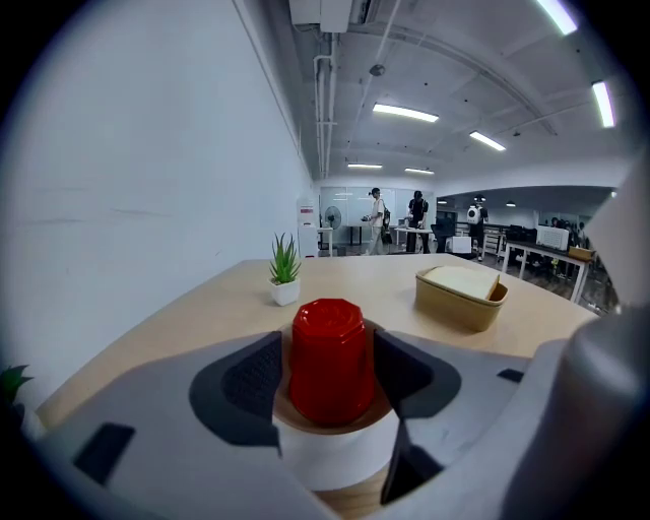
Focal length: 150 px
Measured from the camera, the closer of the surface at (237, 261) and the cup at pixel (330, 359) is the cup at pixel (330, 359).
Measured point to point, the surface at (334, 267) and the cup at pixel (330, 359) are 0.441 m apart.
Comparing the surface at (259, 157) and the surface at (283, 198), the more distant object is the surface at (283, 198).
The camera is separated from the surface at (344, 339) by 0.079 m.
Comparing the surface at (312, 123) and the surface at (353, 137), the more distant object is the surface at (353, 137).
